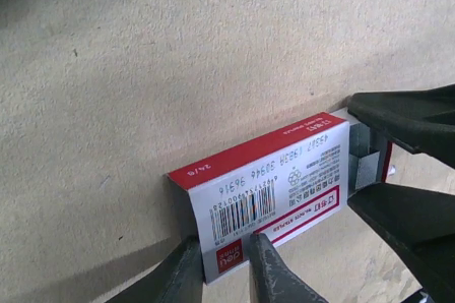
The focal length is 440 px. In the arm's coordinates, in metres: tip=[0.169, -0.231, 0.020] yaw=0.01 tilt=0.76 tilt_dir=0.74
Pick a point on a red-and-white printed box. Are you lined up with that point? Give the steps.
Red-and-white printed box: pixel (269, 187)
Going straight down, the gripper lands at: (227, 242)
Gap right in the picture: about 0.015 m
Gap up in the picture: about 0.018 m
Picture right, in the arm's axes = (cos(yaw), sin(yaw)) = (cos(0.01), sin(0.01)) = (1.000, 0.010)
Picture up, in the arm's axes = (-sin(yaw), cos(yaw)) = (-0.010, 1.000)
Move = gap right * picture right + gap up * picture up = 0.015 * (1.000, 0.010) + 0.018 * (-0.010, 1.000) = (0.015, 0.018) m
Target = tip + move = (0.169, -0.231) + (0.015, 0.018) = (0.184, -0.213) m
Length of the move = sqrt(0.015^2 + 0.018^2) = 0.023 m
Lined up (within 0.02 m)? 0.023 >= 0.02, so no
